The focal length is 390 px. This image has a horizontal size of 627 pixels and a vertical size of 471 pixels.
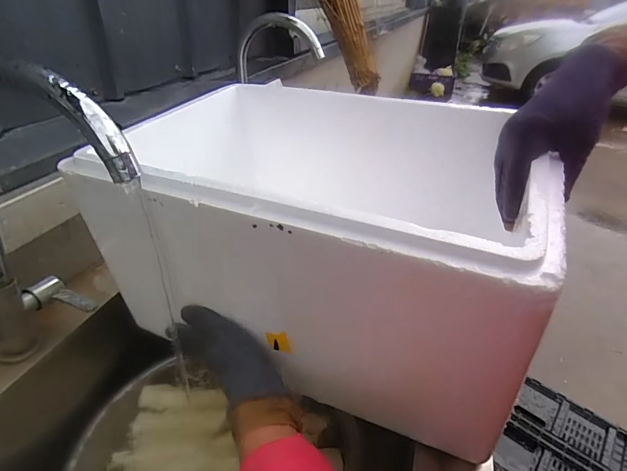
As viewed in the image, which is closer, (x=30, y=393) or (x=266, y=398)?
(x=266, y=398)

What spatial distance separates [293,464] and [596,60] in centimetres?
41.2

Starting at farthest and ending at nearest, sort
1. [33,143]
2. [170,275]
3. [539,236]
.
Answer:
1. [33,143]
2. [170,275]
3. [539,236]

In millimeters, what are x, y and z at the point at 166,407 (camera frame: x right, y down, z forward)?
(-199, 236, 559)

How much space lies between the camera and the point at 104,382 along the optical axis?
0.60 m

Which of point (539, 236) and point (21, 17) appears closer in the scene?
point (539, 236)

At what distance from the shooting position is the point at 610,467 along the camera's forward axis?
1.02 metres

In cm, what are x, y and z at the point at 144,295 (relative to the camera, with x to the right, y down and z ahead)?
(-20.1, 7.2, 49.0)

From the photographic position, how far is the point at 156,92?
2.433 ft

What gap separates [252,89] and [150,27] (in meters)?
0.68

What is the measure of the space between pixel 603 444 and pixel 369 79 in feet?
4.03

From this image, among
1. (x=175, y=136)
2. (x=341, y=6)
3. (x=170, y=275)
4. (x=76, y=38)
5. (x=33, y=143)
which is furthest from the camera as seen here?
(x=341, y=6)

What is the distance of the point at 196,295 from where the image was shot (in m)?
0.40

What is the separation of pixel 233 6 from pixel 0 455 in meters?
1.04

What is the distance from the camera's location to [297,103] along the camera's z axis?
0.51m

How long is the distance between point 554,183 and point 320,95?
1.009ft

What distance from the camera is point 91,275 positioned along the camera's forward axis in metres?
0.58

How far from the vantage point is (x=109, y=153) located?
30.7 cm

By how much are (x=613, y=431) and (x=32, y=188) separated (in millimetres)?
1494

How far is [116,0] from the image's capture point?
935 millimetres

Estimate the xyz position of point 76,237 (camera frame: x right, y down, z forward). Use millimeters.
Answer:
(-315, 2, 551)

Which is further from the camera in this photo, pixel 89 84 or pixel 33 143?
pixel 89 84

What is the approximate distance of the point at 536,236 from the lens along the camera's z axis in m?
0.24
